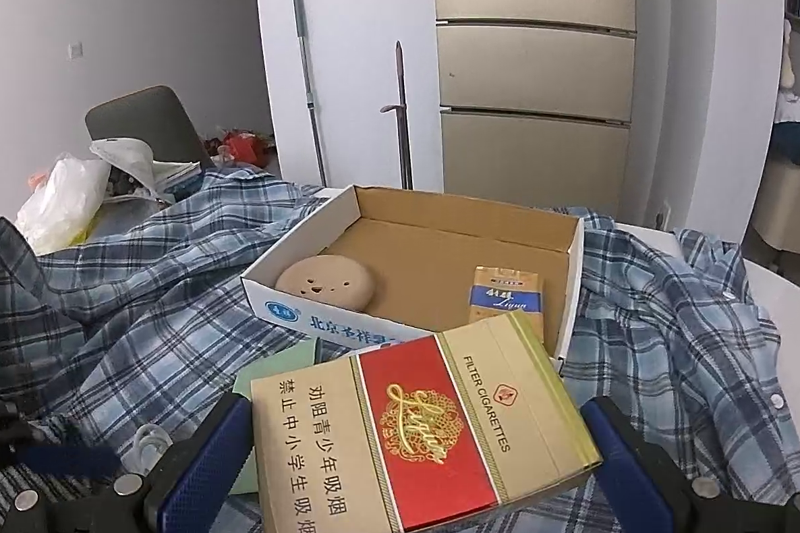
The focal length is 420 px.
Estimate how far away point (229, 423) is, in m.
0.096
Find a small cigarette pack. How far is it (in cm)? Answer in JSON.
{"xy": [507, 297], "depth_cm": 30.4}
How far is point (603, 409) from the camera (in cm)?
9.8
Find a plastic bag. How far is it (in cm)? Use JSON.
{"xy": [61, 200], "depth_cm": 36.5}
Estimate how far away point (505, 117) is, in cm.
103.9
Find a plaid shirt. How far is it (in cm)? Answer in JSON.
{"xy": [651, 345], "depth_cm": 27.2}
